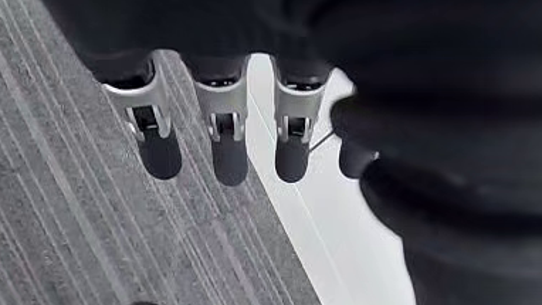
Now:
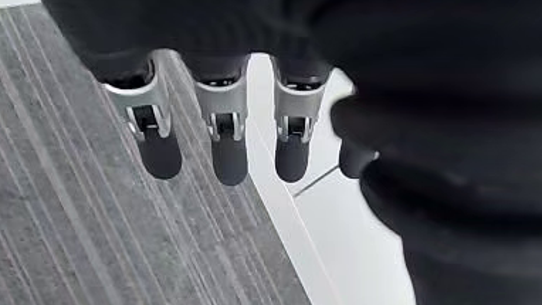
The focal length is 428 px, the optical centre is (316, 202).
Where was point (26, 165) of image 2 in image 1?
[16, 136]
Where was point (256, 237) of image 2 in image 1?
[252, 212]
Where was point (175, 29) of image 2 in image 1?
on the gripper
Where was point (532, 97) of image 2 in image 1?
on the gripper
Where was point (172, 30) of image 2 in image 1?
on the gripper
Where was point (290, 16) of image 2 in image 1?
on the gripper
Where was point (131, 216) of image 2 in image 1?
[125, 189]
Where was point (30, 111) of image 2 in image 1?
[19, 81]
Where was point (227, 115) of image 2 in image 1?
on the gripper
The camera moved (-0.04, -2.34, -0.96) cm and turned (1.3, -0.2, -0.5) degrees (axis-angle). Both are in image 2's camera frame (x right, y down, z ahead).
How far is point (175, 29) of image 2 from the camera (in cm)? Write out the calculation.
In image 1: it moves with the camera, so can't triangulate
Depth ≈ 7.1 cm
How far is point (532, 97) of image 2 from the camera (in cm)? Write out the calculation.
In image 1: it moves with the camera, so can't triangulate
Depth ≈ 4.6 cm
